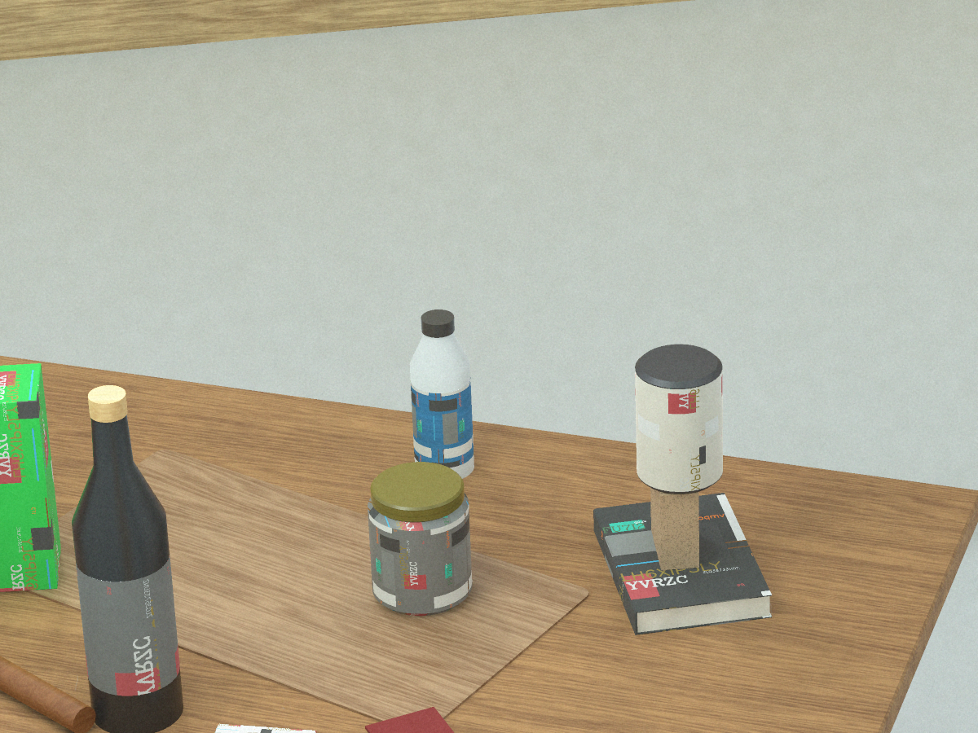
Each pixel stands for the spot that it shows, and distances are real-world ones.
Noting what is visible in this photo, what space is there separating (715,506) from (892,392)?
1.64 meters

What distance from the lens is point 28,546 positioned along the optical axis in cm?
316.8

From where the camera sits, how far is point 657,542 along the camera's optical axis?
315.8 centimetres

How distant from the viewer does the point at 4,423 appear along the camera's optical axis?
310.8 centimetres

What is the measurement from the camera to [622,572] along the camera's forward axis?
123.79 inches

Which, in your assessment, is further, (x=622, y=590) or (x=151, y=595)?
(x=622, y=590)

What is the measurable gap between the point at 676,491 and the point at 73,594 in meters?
0.54

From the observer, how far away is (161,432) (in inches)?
135.11

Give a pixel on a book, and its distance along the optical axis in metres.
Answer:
[685,590], 3.115 metres

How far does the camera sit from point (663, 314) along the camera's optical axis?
5.04 m

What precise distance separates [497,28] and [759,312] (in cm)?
106.8

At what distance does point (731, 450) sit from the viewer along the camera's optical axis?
185.57 inches

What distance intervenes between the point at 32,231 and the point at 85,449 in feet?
6.47

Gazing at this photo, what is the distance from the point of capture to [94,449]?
2896 mm

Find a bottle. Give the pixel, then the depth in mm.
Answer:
(125,582), 2921 mm

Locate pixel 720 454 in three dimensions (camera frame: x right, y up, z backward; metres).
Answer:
(0.198, -0.075, -3.110)

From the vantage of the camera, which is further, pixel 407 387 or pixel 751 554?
pixel 407 387

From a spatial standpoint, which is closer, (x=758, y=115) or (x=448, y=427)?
(x=448, y=427)

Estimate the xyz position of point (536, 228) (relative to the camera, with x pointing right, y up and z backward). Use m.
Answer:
(0.069, 0.200, -5.291)
